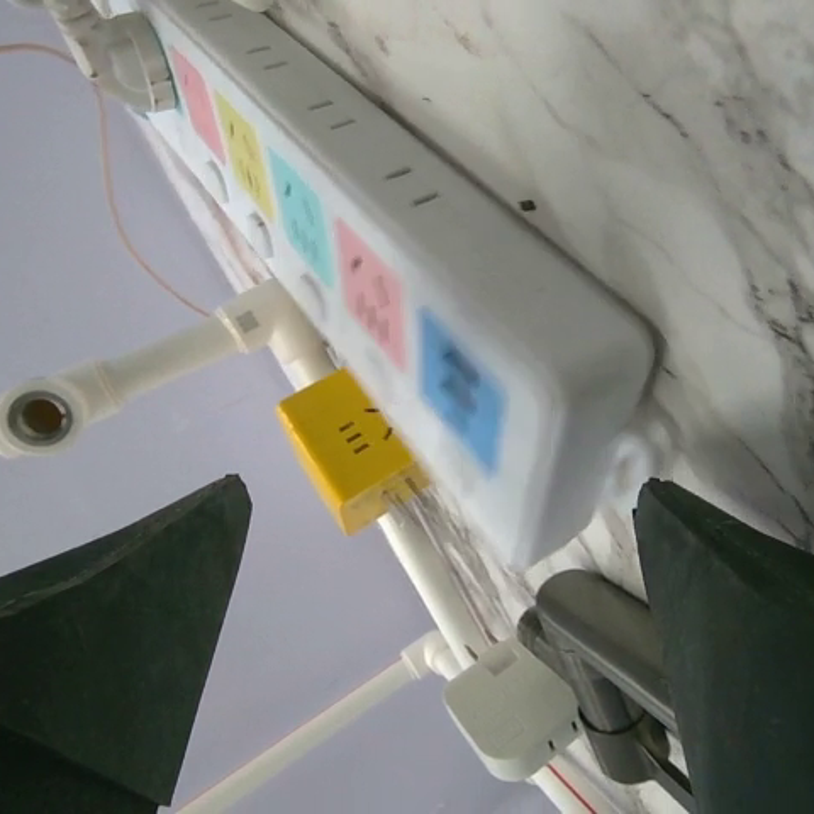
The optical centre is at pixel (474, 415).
Operator: With axes x right, y down, z forward, give the vector in centimetres that goes from the camera to the white power strip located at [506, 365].
Robot: (0.7, -1.0, 13.7)
Operator: Estimate the position of the white plug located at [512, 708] with respect to the gripper's fingertips: three numbers x, y, z in centimetres, camera axes x right, y down, z forward.
Robot: (2.3, 10.8, 13.8)
